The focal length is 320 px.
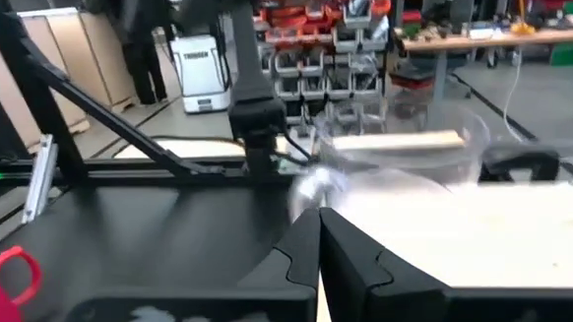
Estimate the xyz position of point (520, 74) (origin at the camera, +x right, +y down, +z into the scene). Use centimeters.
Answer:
(258.3, -95.7, 350.4)

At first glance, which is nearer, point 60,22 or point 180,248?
point 180,248

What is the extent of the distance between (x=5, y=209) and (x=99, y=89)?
11.477ft

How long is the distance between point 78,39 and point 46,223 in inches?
141.73

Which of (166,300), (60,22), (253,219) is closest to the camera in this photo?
(166,300)

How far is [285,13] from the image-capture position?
2097 millimetres

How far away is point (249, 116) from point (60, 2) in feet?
13.984

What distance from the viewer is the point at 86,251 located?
0.427 m

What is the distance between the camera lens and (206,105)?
345.1 cm

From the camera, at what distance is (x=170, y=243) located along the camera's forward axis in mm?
427

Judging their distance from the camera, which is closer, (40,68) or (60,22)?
(40,68)

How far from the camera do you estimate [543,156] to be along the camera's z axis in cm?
46.5

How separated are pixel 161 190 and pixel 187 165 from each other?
61 mm

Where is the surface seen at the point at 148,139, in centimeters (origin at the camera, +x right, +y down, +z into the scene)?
(-23.3, -3.6, 53.4)

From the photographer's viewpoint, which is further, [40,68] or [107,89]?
[107,89]

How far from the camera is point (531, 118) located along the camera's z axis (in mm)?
2515

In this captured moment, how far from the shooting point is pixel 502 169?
47.3 centimetres

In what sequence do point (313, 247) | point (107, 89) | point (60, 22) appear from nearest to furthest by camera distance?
point (313, 247) < point (60, 22) < point (107, 89)

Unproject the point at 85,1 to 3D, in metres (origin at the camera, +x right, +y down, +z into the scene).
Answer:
(-2.129, -1.685, 3.359)

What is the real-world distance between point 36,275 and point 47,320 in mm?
50

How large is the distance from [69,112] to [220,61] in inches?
61.87

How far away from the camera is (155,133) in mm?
3033

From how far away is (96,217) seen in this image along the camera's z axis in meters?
0.496
